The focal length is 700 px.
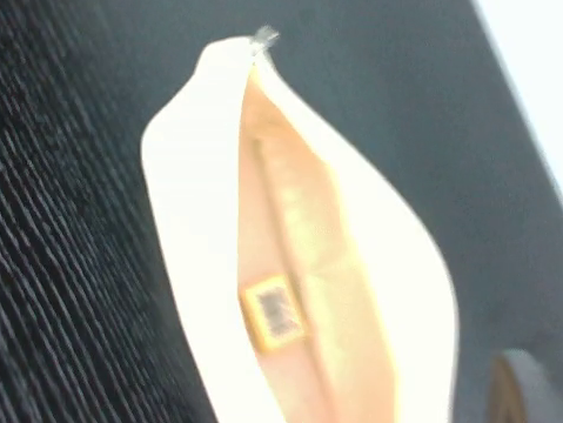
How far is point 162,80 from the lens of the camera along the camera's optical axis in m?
0.323

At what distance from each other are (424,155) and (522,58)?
0.314 feet

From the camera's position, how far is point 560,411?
9.2 centimetres

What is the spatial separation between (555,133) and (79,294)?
27.9cm

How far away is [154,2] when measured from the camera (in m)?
0.320

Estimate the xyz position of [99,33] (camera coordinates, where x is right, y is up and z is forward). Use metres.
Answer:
(-0.081, 0.079, 0.314)

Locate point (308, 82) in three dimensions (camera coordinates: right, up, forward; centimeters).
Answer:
(1.3, 6.3, 34.7)

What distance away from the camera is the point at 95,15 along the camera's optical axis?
12.31 inches

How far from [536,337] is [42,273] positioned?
0.257m

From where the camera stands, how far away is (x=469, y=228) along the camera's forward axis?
37.7 centimetres

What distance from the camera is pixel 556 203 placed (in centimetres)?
39.2

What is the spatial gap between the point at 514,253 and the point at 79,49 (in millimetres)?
245

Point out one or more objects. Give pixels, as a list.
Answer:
- pencil case [296,268]
- tiny flat tan-yellow eraser [274,314]

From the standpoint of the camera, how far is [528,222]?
1.272 feet

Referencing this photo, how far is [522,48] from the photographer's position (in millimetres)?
407
